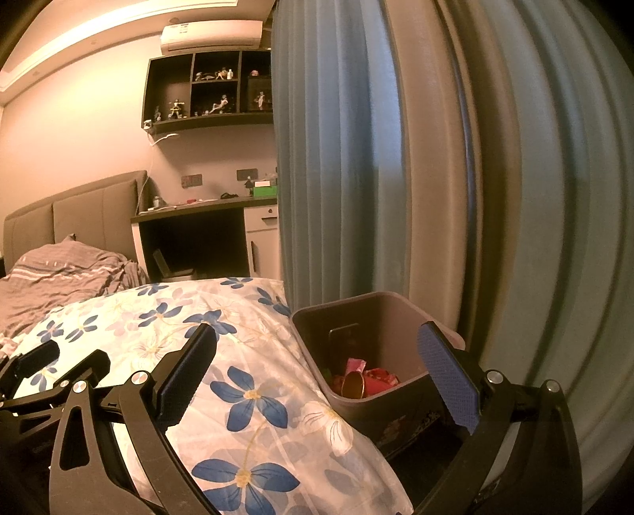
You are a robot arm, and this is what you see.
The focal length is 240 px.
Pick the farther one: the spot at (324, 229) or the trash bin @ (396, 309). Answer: the spot at (324, 229)
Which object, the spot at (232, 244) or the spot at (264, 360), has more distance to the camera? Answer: the spot at (232, 244)
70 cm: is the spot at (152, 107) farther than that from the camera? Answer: yep
